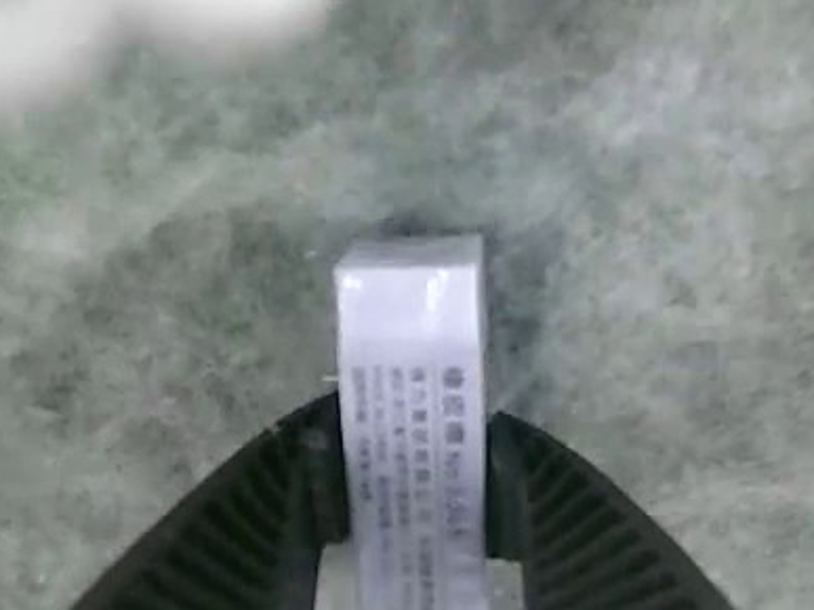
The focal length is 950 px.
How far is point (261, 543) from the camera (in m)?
0.099
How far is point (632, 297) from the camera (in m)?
0.126
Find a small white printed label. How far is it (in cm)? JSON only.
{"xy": [409, 331], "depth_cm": 10.7}
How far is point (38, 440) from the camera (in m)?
0.126
